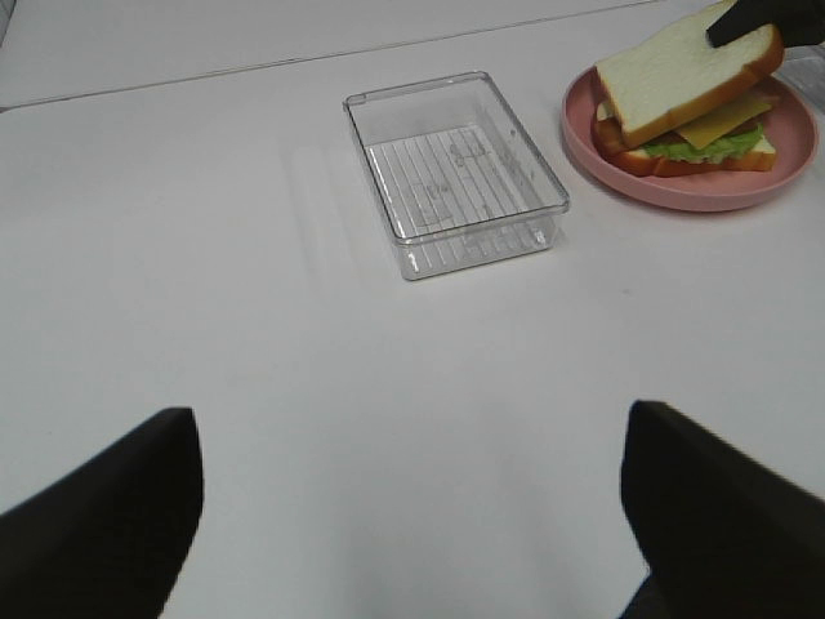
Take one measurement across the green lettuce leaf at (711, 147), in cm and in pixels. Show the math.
True size ≈ 8.2 cm
Endpoints: (663, 156), (760, 139)
Size in the image = √((760 - 663)² + (156 - 139)²) = 98 px
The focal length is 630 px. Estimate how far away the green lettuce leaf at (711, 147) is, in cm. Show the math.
Depth = focal length · true size / size in the image = 630 · 8.2 / 98 = 52.7 cm
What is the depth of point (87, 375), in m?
0.43
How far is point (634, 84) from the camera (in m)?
0.54
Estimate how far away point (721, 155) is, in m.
0.52
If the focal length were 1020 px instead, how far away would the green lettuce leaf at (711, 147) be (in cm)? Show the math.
Depth = focal length · true size / size in the image = 1020 · 8.2 / 98 = 85.3 cm
